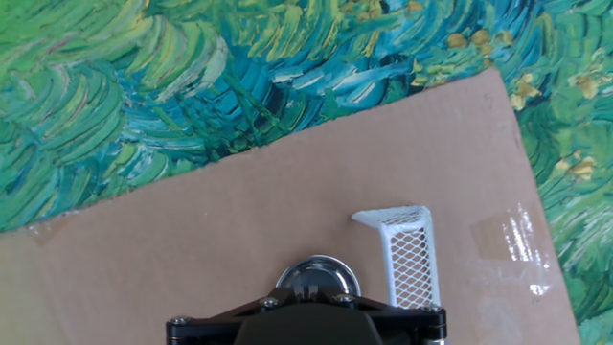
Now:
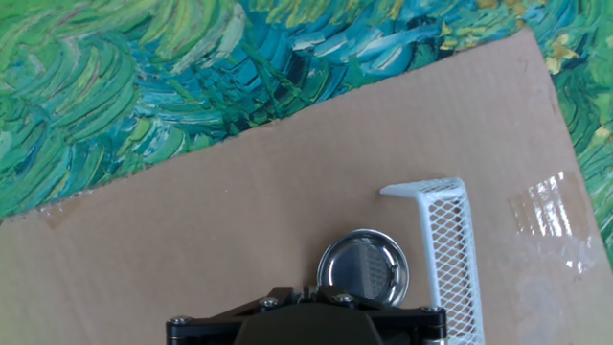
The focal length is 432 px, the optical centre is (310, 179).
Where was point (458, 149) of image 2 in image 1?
[425, 178]
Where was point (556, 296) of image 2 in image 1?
[515, 318]
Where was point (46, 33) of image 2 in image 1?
[37, 60]
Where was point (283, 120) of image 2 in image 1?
[261, 147]
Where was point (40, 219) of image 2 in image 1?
[28, 237]
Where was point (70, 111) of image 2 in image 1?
[59, 135]
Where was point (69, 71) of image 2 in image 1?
[58, 97]
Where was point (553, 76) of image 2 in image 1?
[517, 112]
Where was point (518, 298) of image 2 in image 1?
[478, 319]
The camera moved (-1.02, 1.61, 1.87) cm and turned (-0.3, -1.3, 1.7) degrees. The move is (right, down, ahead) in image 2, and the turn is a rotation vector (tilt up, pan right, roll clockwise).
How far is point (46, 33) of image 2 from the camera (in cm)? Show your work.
Same point in image 1: (37, 60)
Lens distortion: small
With the camera's turn undone = (37, 60) rotated by (0.3, 1.3, -1.7) degrees = (47, 67)
Parallax in y = 67 - 33 = 34 px
Pixels from centre = 67 - 179 = -112 px
Depth = (focal length * move down - pixels from centre * move ahead) / parallax = (432 * 1.61 - (-112) * 1.87) / 34 = (695.52 - (-209.44)) / 34 = 904.96 / 34 = 26.6 cm
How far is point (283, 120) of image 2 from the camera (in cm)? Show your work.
Same point in image 1: (261, 147)
Lens distortion: small
With the camera's turn undone = (261, 147) rotated by (0.3, 1.3, -1.7) degrees = (270, 146)
Parallax in y = 146 - 120 = 26 px
Pixels from centre = 146 - 179 = -33 px
Depth = (focal length * move down - pixels from centre * move ahead) / parallax = (432 * 1.61 - (-33) * 1.87) / 26 = (695.52 - (-61.71)) / 26 = 757.23 / 26 = 29.1 cm
